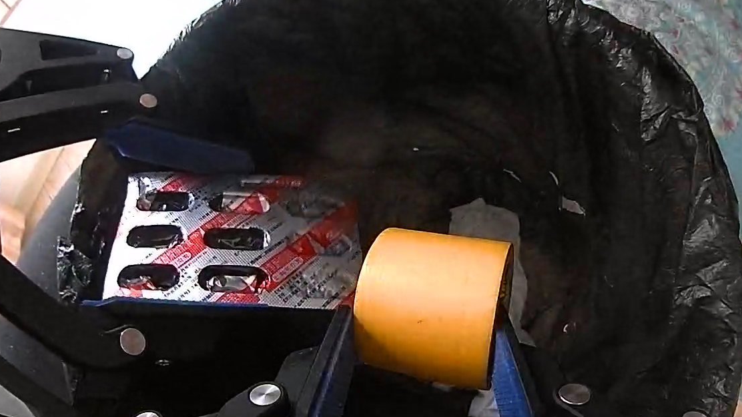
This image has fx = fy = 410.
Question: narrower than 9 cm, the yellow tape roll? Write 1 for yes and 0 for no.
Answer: 1

